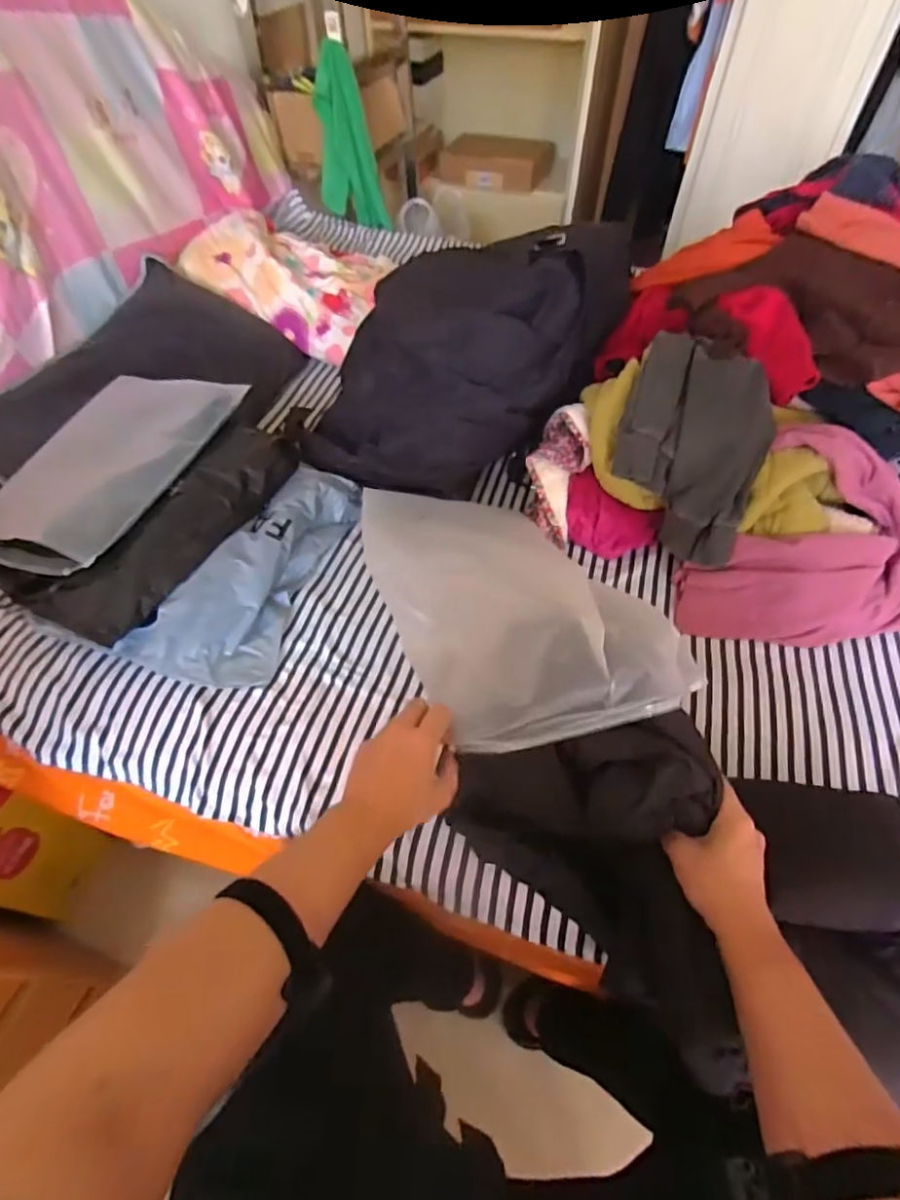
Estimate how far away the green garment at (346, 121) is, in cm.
141.9
